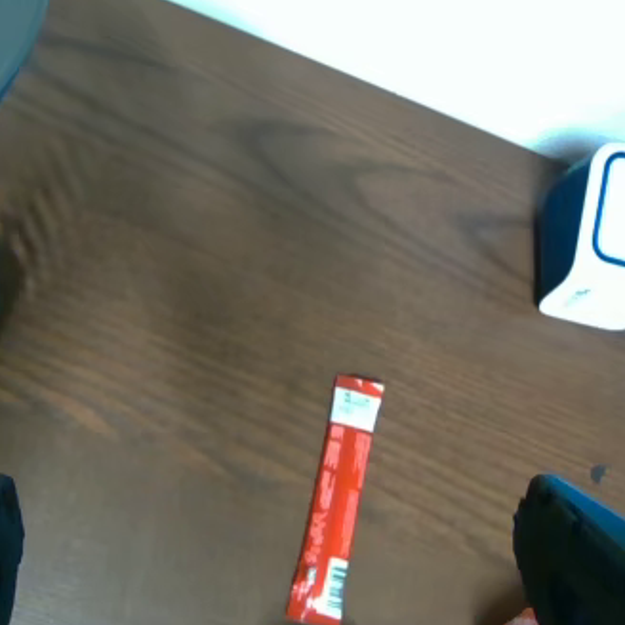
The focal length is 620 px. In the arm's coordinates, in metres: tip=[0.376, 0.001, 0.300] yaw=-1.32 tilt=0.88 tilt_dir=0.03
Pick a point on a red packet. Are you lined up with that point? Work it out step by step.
Red packet: pixel (315, 599)
Where the gripper would land if lowered vertically: (134, 536)
Offset right in the image ≈ 0.111 m
Offset up in the image ≈ -0.036 m
Image right, in the arm's axes = (cos(yaw), sin(yaw)) = (cos(-1.32), sin(-1.32)) = (0.248, -0.969)
Image up, in the arm's axes = (-sin(yaw), cos(yaw)) = (0.969, 0.248)
Move = offset right × image right + offset up × image up = 0.111 × (0.248, -0.969) + (-0.036) × (0.969, 0.248) = (-0.007, -0.116) m
Goal = tip + move = (0.376, 0.001) + (-0.007, -0.116) = (0.369, -0.115) m
Distance to move = √((-0.007)² + (-0.116)²) = 0.116 m
Lined up (within 0.02 m)? 0.116 ≥ 0.02, so no
